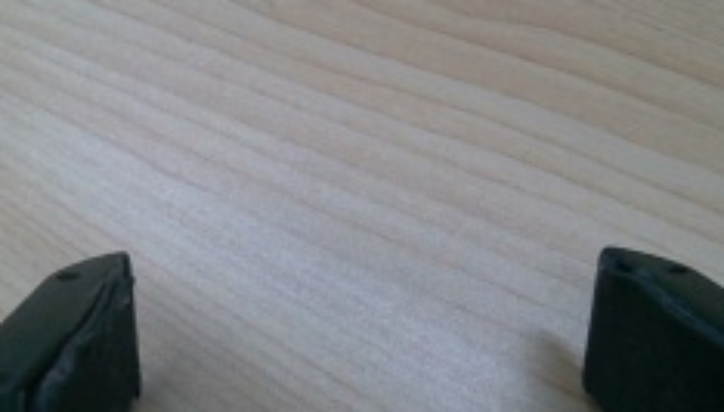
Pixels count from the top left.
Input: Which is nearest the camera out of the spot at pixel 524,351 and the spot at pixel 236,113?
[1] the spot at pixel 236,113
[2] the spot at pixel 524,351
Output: 2
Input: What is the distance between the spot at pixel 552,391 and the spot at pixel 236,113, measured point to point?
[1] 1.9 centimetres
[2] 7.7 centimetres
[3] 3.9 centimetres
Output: 2
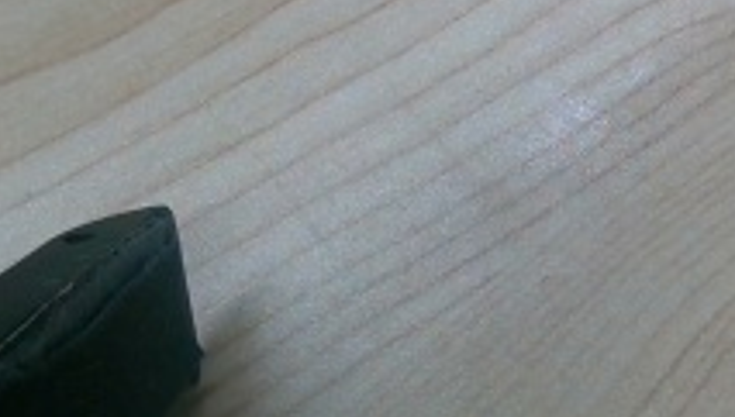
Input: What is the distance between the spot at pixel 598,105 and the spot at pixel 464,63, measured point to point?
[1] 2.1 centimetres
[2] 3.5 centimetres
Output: 1
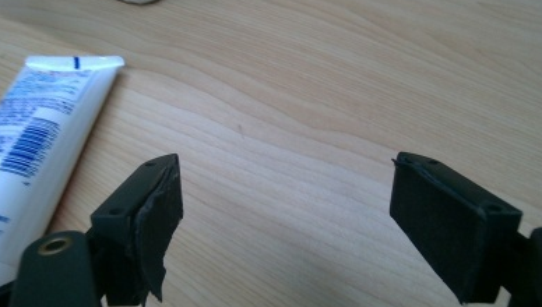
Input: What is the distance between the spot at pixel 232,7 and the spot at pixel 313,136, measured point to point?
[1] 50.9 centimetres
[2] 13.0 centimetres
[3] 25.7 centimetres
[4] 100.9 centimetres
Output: 2
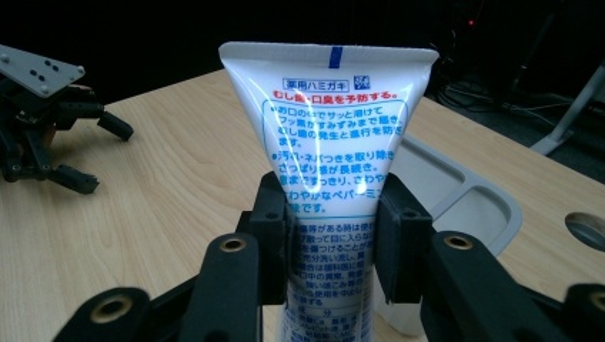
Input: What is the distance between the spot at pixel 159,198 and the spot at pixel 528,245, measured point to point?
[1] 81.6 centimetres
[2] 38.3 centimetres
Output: 2
